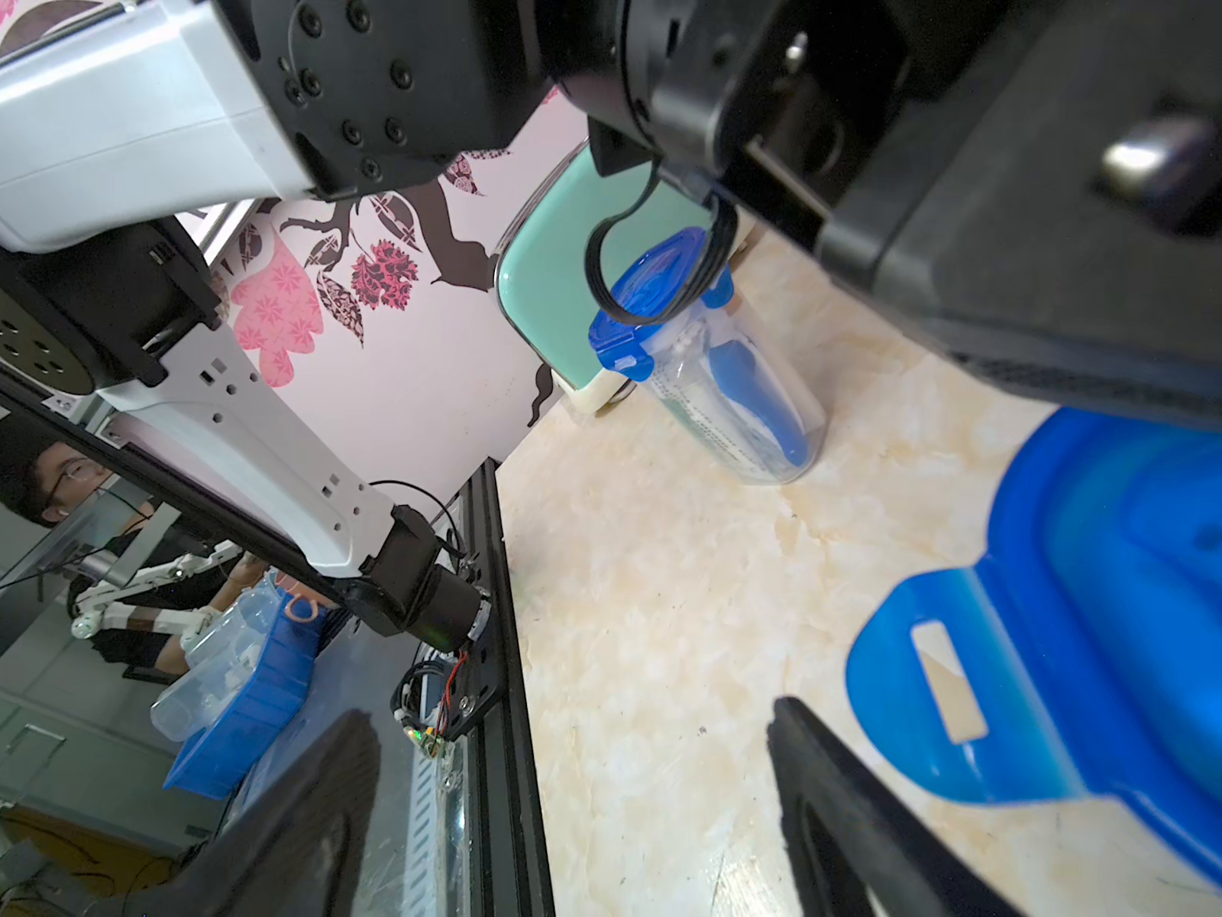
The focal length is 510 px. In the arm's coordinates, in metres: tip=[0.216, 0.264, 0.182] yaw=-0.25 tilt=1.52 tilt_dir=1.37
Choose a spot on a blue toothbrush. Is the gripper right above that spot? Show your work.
Blue toothbrush: at (761, 406)
Spot straight below the gripper: below the image
Gap right in the image ≈ 0.049 m
Gap up in the image ≈ 0.213 m
Image right, in the arm's axes = (cos(yaw), sin(yaw)) = (cos(-0.25), sin(-0.25)) = (0.969, -0.247)
Image up, in the arm's axes = (-sin(yaw), cos(yaw)) = (0.247, 0.969)
Move = gap right × image right + gap up × image up = 0.049 × (0.969, -0.247) + 0.213 × (0.247, 0.969) = (0.100, 0.194) m
Goal = tip + move = (0.216, 0.264) + (0.100, 0.194) = (0.316, 0.458) m
Length of the move = √(0.100² + 0.194²) = 0.218 m
Lined up (within 0.02 m)? 0.218 ≥ 0.02, so no
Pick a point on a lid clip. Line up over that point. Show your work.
Lid clip: at (634, 363)
Spot straight below the gripper: below the image
Gap right in the image ≈ 0.012 m
Gap up in the image ≈ 0.203 m
Image right, in the arm's axes = (cos(yaw), sin(yaw)) = (cos(-0.25), sin(-0.25)) = (0.969, -0.247)
Image up, in the arm's axes = (-sin(yaw), cos(yaw)) = (0.247, 0.969)
Move = gap right × image right + gap up × image up = 0.012 × (0.969, -0.247) + 0.203 × (0.247, 0.969) = (0.062, 0.194) m
Goal = tip + move = (0.216, 0.264) + (0.062, 0.194) = (0.278, 0.458) m
Length of the move = √(0.062² + 0.194²) = 0.204 m
Lined up before the move (within 0.02 m)? 0.204 ≥ 0.02, so no
